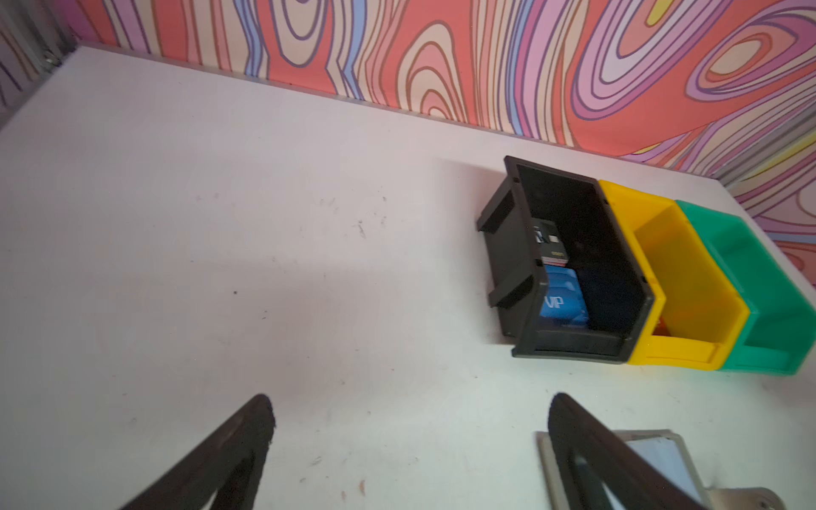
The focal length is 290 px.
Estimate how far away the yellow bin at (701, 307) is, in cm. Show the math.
Actual span ≈ 18.3 cm
Edge pixels: (666, 198), (694, 368)
Span in the image = √((694 - 666)² + (368 - 198)²) = 172 px
Distance from the camera = focal length × actual span / span in the image = 290 × 18.3 / 172 = 30.9 cm
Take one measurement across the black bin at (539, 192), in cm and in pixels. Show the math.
Actual span ≈ 18.5 cm
Edge pixels: (559, 357), (571, 173)
Span in the image = √((571 - 559)² + (357 - 173)²) = 184 px
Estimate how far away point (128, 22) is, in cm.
33.9
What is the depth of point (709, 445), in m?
0.280
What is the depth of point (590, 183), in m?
0.319
